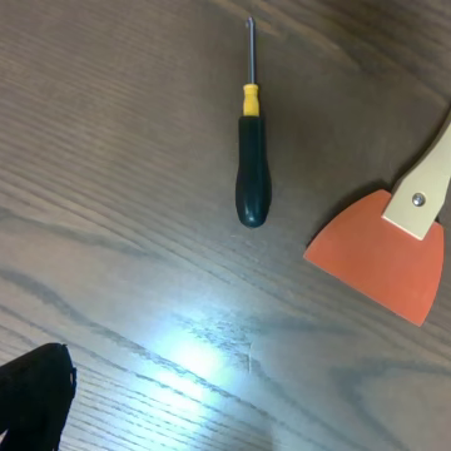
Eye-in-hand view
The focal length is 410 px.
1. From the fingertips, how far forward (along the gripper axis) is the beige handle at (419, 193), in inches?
7.7 inches
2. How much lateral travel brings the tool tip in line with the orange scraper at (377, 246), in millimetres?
right: 73 millimetres
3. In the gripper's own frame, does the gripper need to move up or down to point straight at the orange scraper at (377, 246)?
down
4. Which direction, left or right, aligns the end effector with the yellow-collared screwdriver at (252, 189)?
left
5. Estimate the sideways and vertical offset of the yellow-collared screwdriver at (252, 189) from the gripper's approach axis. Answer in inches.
left: 0.6 inches; down: 1.1 inches
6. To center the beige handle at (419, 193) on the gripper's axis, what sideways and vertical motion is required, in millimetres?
right: 102 millimetres; down: 32 millimetres
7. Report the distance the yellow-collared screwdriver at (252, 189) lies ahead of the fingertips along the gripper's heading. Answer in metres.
0.189 metres
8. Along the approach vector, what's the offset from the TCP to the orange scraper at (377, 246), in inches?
7.1 inches
